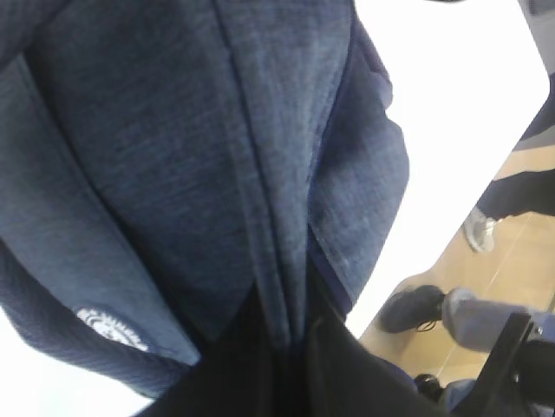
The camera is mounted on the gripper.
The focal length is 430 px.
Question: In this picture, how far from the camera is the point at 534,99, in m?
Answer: The point at 534,99 sits about 0.649 metres away.

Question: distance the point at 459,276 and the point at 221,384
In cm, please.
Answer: Close to 117.6 centimetres.

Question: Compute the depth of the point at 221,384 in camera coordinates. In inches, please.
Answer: Roughly 2.7 inches from the viewpoint.

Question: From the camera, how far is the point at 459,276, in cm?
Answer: 112.5 centimetres from the camera.

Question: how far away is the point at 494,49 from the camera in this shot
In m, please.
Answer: It's 0.598 metres away.

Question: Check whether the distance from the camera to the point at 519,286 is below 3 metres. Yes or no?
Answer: Yes.

